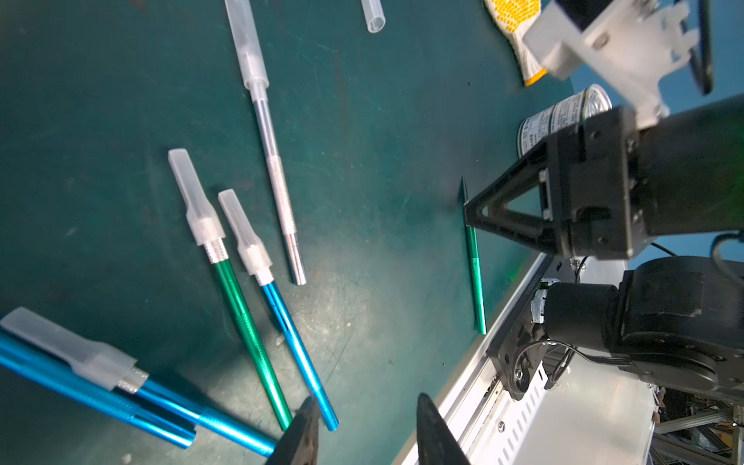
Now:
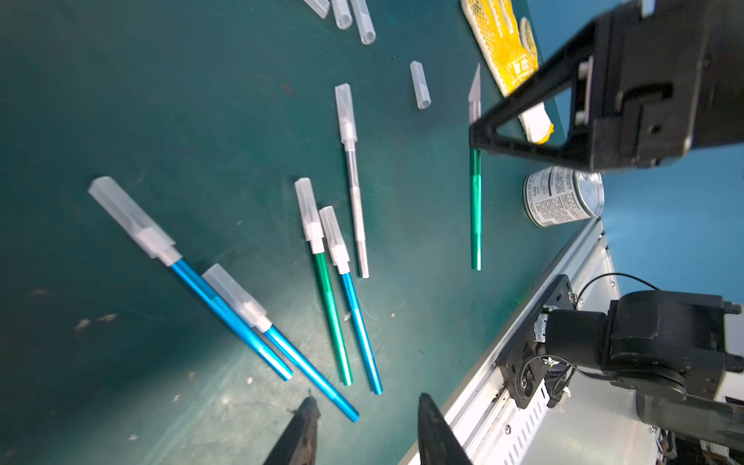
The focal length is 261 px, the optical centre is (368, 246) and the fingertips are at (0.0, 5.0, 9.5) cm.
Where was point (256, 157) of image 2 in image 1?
[89, 121]
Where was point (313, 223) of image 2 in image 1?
[202, 218]
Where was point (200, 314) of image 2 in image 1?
[13, 387]
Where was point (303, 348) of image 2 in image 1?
[213, 395]
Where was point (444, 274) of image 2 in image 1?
[418, 259]
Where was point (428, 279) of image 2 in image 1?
[396, 269]
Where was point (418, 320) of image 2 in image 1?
[385, 324]
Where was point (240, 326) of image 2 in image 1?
[91, 392]
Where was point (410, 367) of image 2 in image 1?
[378, 383]
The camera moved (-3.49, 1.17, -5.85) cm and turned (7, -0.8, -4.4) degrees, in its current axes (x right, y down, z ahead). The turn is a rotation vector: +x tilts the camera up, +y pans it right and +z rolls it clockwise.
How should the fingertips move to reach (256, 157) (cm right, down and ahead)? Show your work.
Same point in image 1: (89, 121)
Lens distortion: small
Corrected for the turn = (89, 121) rotated by (-7, 0.8, 4.4) degrees = (119, 141)
Parallax in x = 119 - 256 = -137 px
Pixels from centre = 119 - 368 = -249 px
Depth = (focal length * move right - pixels from centre * move ahead) / parallax = (261 * (-3.49) - (-249) * (-5.85)) / (-137) = (-910.89 - 1456.65) / (-137) = -2367.54 / (-137) = 17.3 cm
Right of the camera ≈ -7.4 cm
Down from the camera ≈ -5.6 cm
Offset = (right, down, depth) - fingertips = (-7.4, -5.6, 17.3) - (0.0, 5.0, 9.5) = (-7.4, -10.6, 7.8) cm
Would closing now pinch that exact spot? no
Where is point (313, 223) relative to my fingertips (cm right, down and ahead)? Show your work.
Same point in image 1: (202, 218)
Lens distortion: small
Corrected for the turn = (202, 218) rotated by (-7, 0.8, 4.4) degrees = (210, 238)
Parallax in x = 210 - 313 = -103 px
Pixels from centre = 210 - 368 = -158 px
Depth = (focal length * move right - pixels from centre * move ahead) / parallax = (261 * (-3.49) - (-158) * (-5.85)) / (-103) = (-910.89 - 924.3) / (-103) = -1835.19 / (-103) = 17.8 cm
Right of the camera = (x - centre x) * depth / focal length = (313 - 368) * 17.8 / 261 = -3.8 cm
Down from the camera = (y - centre y) * depth / focal length = (223 - 246) * 17.8 / 261 = -1.6 cm
Offset = (right, down, depth) - fingertips = (-3.8, -1.6, 17.8) - (0.0, 5.0, 9.5) = (-3.8, -6.6, 8.3) cm
Would closing now pinch that exact spot? no
